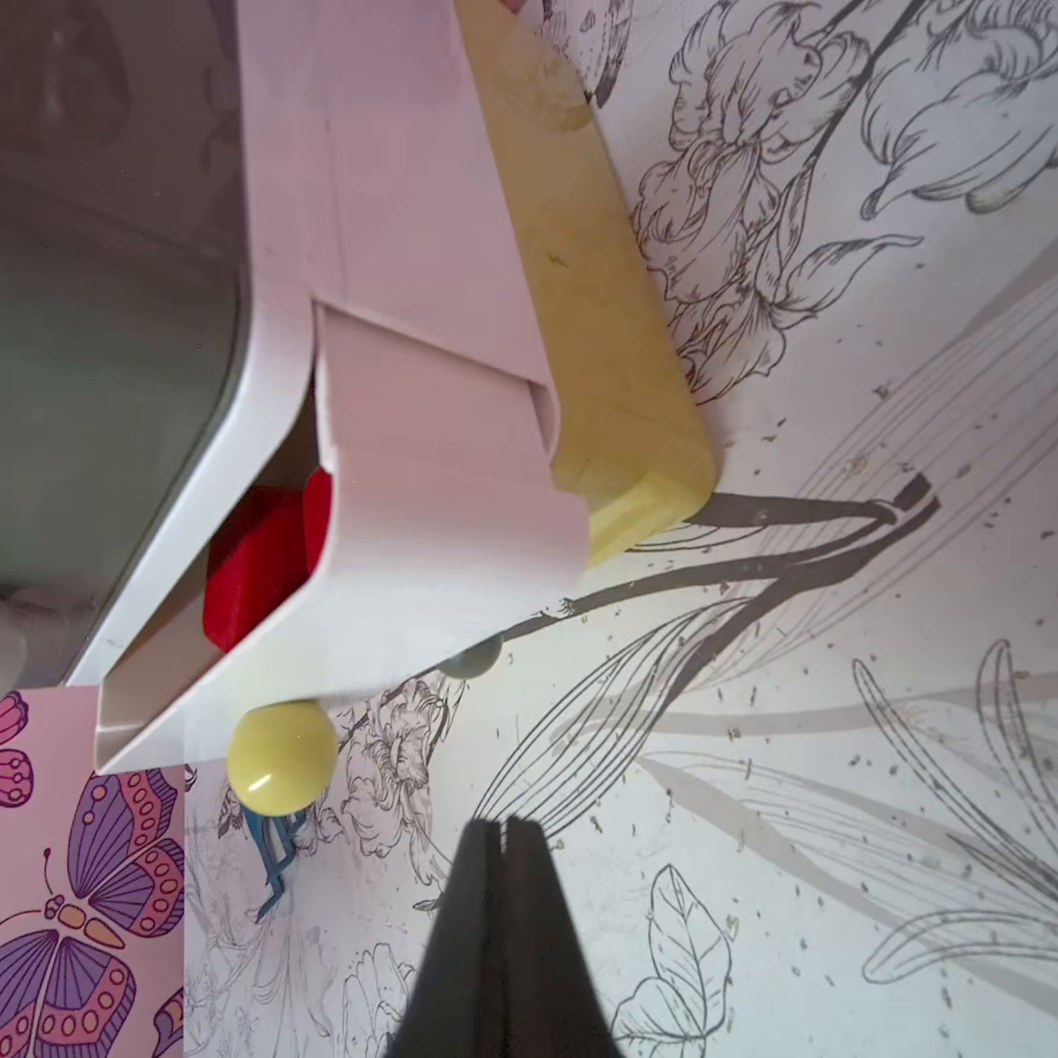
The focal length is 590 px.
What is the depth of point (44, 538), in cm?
12.0
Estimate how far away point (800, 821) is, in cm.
16.3
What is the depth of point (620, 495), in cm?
16.2
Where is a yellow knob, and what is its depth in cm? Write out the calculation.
Location: (284, 747)
Opposite edges: (227, 758), (336, 758)
Size in the image = 336 − 227 = 109 px
Real size ≈ 2.8 cm
Depth = focal length × real size / size in the image = 590 × 2.8 / 109 = 15.2 cm
